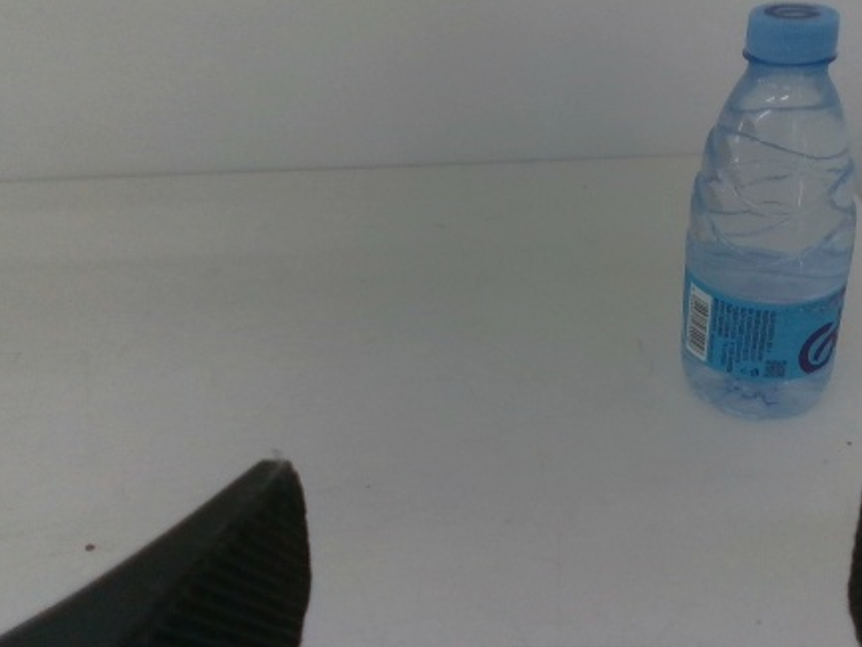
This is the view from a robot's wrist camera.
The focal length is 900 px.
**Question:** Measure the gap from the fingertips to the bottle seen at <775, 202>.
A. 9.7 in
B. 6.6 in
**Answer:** A

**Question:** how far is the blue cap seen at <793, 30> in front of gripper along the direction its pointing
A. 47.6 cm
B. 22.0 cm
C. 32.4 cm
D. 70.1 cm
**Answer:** B

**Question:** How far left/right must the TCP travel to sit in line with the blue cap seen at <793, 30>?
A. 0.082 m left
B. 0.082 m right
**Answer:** B

